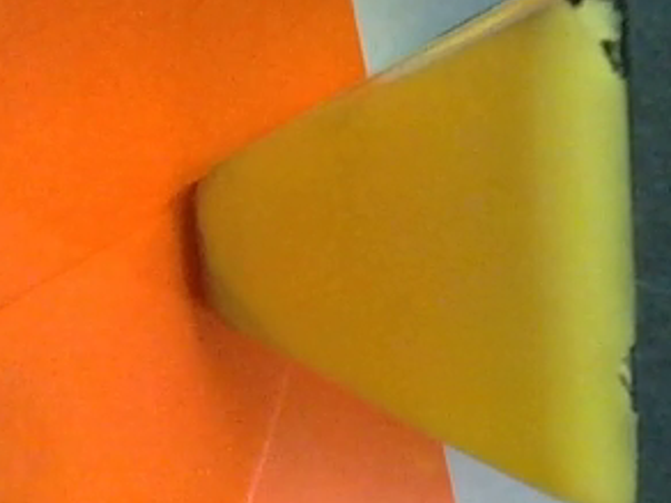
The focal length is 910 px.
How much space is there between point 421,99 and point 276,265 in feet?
0.07

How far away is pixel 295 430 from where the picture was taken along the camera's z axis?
9.8cm

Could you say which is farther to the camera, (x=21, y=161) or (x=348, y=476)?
(x=348, y=476)

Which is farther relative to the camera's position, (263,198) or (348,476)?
(348,476)

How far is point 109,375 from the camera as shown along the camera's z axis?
0.08 meters

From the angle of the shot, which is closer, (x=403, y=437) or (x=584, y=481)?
(x=584, y=481)

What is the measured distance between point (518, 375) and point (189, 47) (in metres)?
0.04

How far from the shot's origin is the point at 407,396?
0.07 meters

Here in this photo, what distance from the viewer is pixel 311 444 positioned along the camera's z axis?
101 mm

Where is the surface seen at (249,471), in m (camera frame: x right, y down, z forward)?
(-0.009, 0.023, 0.093)

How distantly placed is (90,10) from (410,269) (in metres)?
0.03

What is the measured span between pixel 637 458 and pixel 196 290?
0.139ft

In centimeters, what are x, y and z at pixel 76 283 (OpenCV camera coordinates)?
(-2.2, 0.3, 7.5)

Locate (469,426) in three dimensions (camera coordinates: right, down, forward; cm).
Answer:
(1.0, 1.3, 6.7)

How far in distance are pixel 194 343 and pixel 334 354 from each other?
0.059ft

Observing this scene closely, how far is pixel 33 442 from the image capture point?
0.07m

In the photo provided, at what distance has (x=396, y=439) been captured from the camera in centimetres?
11.3

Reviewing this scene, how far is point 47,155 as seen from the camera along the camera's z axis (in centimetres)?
7.2

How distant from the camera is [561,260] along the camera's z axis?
2.38 inches

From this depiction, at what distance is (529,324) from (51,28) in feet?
0.14

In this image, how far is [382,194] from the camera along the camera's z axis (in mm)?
68
